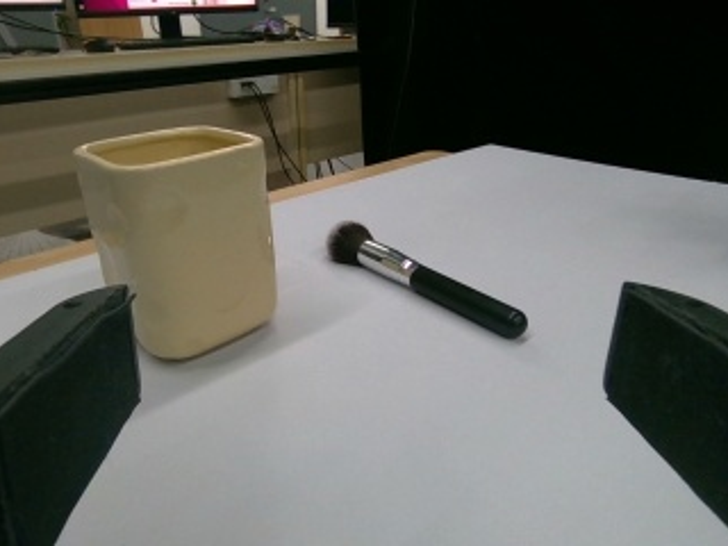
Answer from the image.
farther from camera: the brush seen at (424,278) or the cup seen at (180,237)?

The brush lies farther out.

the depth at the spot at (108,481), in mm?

It's roughly 192mm from the lens.

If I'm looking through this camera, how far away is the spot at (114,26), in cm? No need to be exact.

172cm, roughly.

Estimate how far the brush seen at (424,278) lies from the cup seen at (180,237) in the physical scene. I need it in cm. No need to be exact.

About 16cm, straight-line.

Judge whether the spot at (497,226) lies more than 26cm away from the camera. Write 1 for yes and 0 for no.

1

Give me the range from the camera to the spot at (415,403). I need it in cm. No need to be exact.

Close to 24cm.

